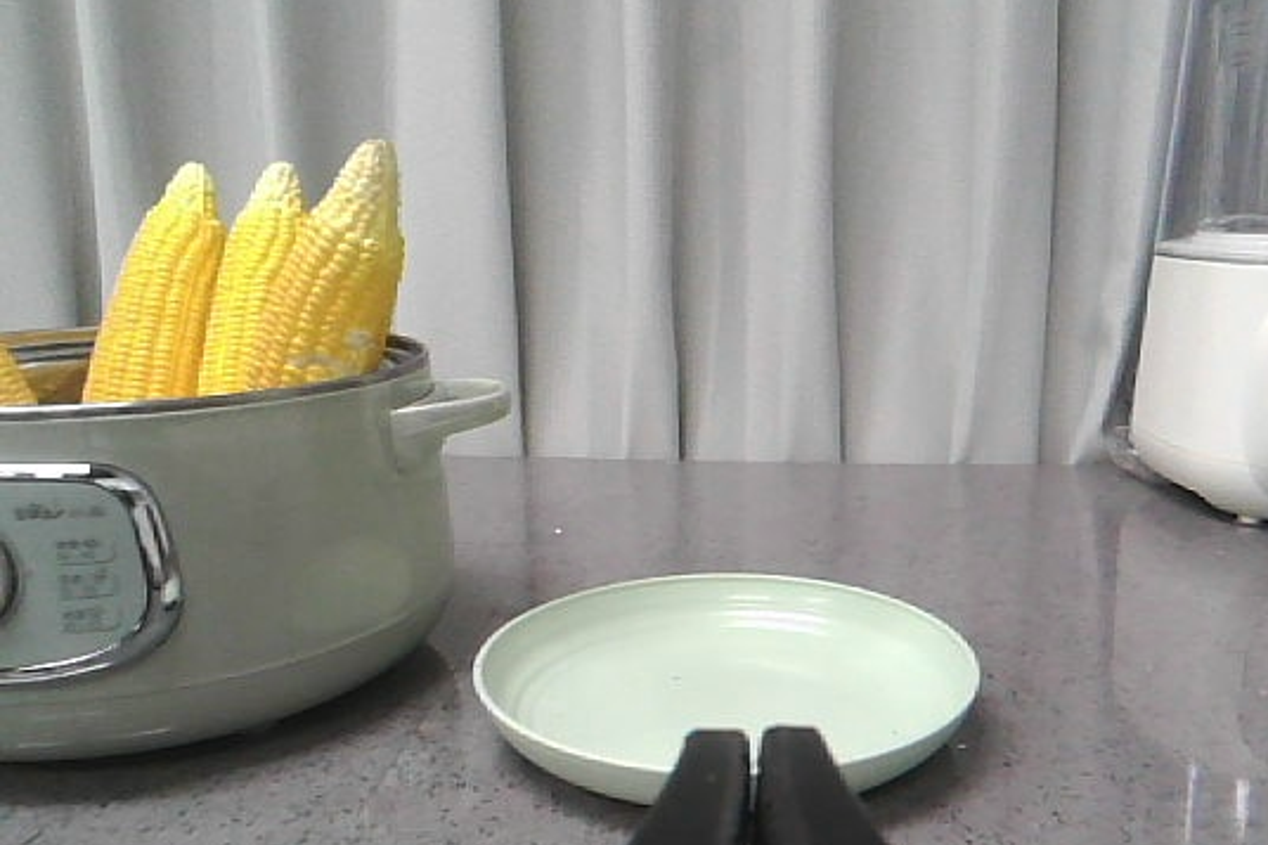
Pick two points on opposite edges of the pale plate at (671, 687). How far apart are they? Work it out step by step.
True size ≈ 18.9 cm
Edge pixels: (482, 698), (978, 671)
Size in the image = √((978 - 482)² + (698 - 671)²) = 497 px
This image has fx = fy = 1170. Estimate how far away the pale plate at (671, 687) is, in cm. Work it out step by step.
Depth = focal length · true size / size in the image = 1170 · 18.9 / 497 = 44.5 cm
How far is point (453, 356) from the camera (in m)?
0.904
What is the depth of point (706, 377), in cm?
92.5
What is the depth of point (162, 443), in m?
0.391
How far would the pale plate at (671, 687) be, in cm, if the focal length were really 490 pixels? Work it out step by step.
Depth = focal length · true size / size in the image = 490 · 18.9 / 497 = 18.6 cm
